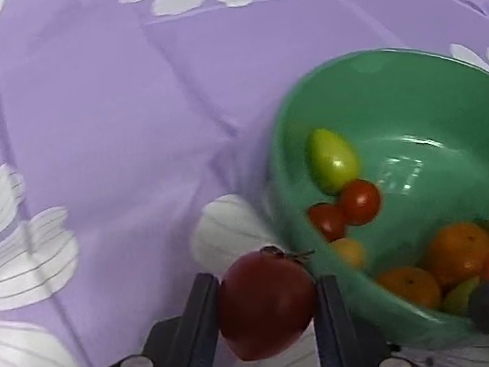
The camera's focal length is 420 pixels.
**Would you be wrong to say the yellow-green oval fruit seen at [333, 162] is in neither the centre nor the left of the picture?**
no

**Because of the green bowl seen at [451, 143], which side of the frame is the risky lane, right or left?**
right

